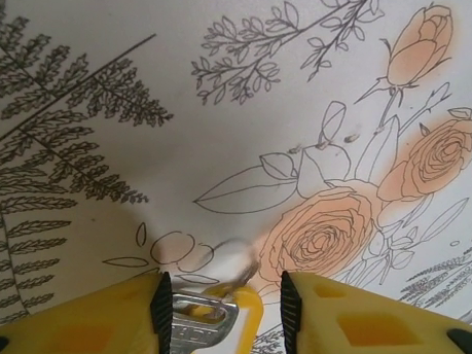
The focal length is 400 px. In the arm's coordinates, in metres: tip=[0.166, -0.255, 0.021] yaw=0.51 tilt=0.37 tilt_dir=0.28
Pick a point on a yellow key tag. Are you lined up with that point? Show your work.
Yellow key tag: pixel (249, 317)
Going straight down, the gripper lands at: (212, 260)
Offset right in the picture: about 0.009 m
Offset up in the picture: about -0.025 m
Picture right, in the arm's axes = (cos(yaw), sin(yaw)) = (cos(0.51), sin(0.51)) = (0.873, 0.488)
Picture up, in the arm's axes = (-sin(yaw), cos(yaw)) = (-0.488, 0.873)
Move = offset right * picture right + offset up * picture up = 0.009 * (0.873, 0.488) + (-0.025) * (-0.488, 0.873) = (0.020, -0.017) m
Goal = tip + move = (0.166, -0.255) + (0.020, -0.017) = (0.186, -0.272) m
Length of the move = sqrt(0.020^2 + (-0.017)^2) = 0.026 m
Lined up (within 0.02 m)? 0.026 >= 0.02, so no
